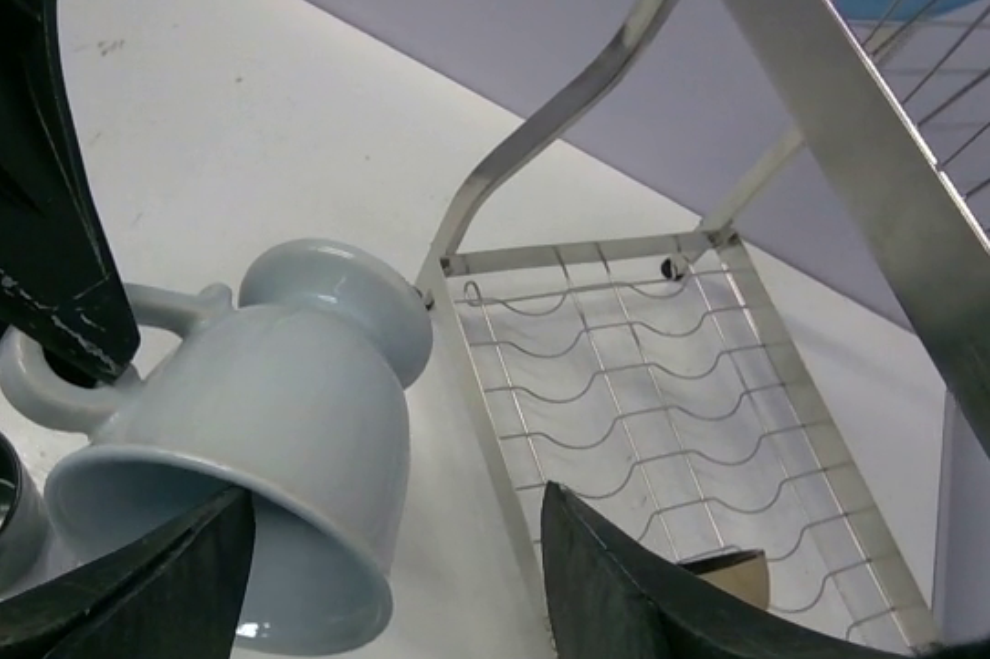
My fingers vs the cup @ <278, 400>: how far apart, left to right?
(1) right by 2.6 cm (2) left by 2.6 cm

(2) left by 2.6 cm

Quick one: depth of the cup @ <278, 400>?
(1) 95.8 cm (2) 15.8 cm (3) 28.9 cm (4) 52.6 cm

(2) 15.8 cm

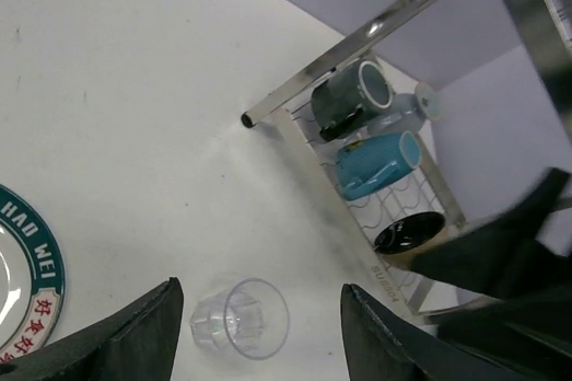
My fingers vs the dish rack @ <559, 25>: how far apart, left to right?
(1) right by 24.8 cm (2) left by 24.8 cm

(1) right by 24.8 cm

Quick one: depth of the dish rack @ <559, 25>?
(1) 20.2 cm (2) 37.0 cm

(2) 37.0 cm

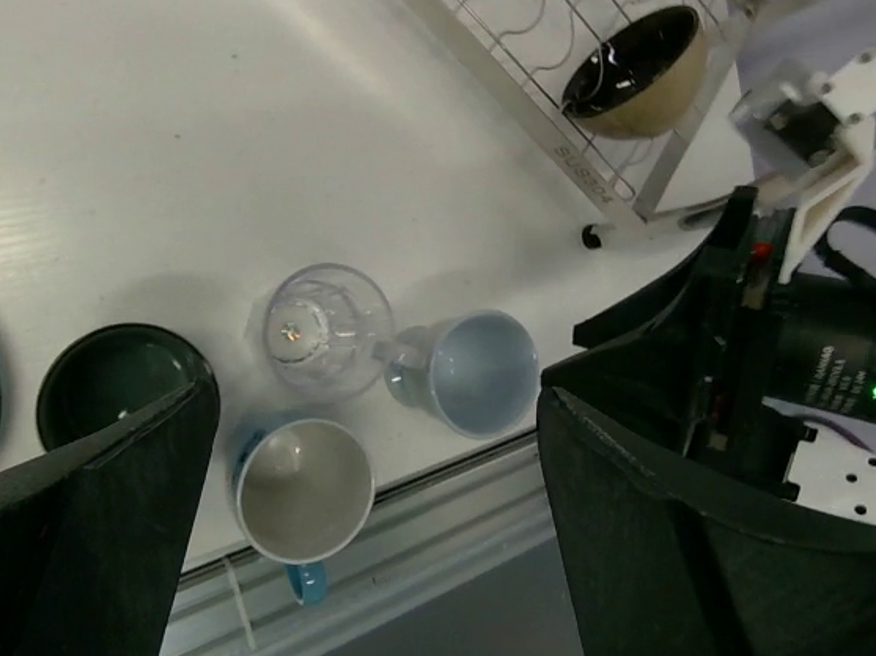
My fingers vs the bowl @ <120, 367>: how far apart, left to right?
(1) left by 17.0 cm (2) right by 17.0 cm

(1) left by 17.0 cm

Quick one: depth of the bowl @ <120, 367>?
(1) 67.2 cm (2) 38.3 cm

(2) 38.3 cm

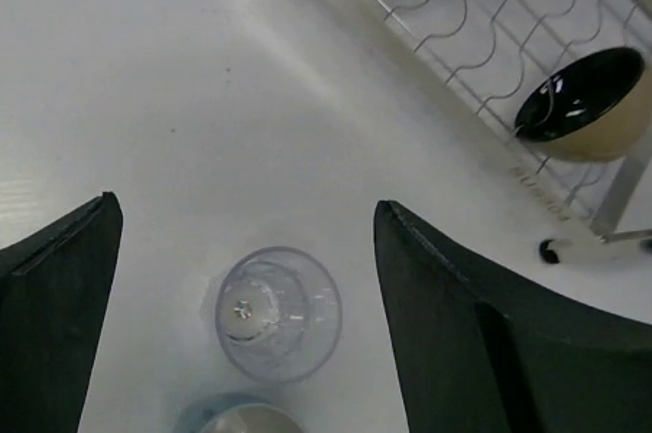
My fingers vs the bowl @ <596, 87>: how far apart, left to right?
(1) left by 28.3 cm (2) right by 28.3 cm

(2) right by 28.3 cm

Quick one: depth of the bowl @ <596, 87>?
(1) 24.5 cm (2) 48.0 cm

(2) 48.0 cm

